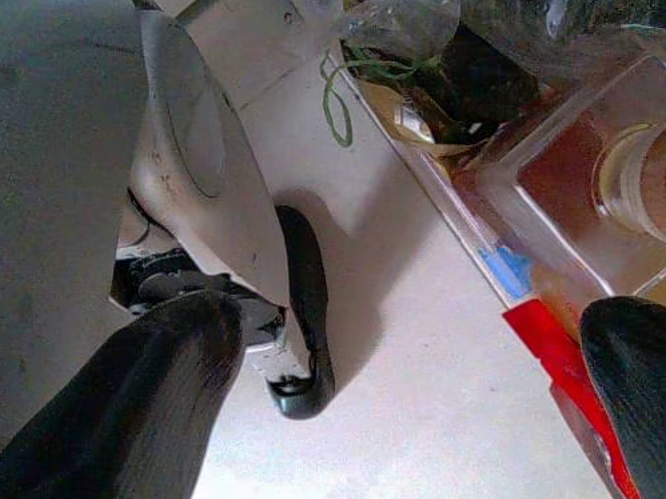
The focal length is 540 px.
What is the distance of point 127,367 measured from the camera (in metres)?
0.071

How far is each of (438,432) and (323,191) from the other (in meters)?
0.286

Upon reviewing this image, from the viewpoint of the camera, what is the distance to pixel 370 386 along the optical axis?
573 millimetres

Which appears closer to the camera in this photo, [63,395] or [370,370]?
[63,395]

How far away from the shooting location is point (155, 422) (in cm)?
6.9

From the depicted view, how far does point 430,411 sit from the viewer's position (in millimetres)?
569

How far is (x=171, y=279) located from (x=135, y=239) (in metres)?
0.051

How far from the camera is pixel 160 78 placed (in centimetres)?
20.6

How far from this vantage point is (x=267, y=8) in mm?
554

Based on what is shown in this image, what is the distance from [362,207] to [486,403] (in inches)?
9.73

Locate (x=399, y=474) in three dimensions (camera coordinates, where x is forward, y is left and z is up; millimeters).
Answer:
(579, -73, -246)

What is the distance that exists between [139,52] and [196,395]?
0.145 metres

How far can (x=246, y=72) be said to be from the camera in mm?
565

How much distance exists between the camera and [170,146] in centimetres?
20.4

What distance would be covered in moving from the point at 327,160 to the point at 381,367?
0.225 meters

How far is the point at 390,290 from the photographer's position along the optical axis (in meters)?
0.566

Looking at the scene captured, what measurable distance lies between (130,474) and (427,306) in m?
0.520

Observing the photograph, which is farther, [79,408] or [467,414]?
[467,414]

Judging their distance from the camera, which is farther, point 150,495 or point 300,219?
point 300,219

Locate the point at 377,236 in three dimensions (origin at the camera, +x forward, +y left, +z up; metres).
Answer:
(0.563, -0.047, 0.013)

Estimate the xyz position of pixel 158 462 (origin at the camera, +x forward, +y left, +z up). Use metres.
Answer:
(0.070, 0.022, -0.027)
